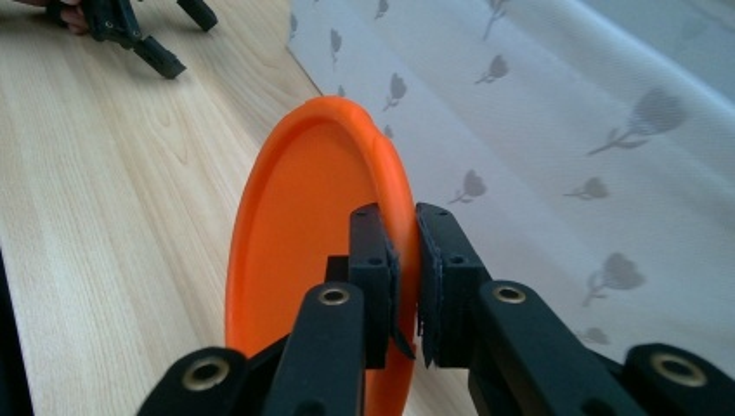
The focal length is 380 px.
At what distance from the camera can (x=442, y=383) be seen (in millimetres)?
251

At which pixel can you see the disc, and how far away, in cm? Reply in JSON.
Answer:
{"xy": [304, 252], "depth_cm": 18.9}

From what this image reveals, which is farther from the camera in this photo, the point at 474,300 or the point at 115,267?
the point at 115,267

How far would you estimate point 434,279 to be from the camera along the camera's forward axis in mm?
78

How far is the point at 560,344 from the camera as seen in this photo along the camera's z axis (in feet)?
0.19

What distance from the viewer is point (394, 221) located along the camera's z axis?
97 millimetres

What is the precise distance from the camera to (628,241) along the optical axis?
17.7 centimetres

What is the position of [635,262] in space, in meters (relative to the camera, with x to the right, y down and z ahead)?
(0.127, 0.026, 0.178)

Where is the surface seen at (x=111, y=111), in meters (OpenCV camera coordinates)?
(-0.227, -0.085, 0.332)

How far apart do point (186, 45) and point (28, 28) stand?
14.4 cm

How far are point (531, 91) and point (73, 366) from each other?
296 millimetres

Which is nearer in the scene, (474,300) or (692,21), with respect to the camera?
(474,300)

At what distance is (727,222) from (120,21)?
428 millimetres

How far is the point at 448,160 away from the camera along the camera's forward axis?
263 mm

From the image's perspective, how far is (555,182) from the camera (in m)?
0.20

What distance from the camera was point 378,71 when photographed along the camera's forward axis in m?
0.30

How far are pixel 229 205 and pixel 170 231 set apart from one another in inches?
1.81

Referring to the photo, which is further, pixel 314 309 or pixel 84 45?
pixel 84 45
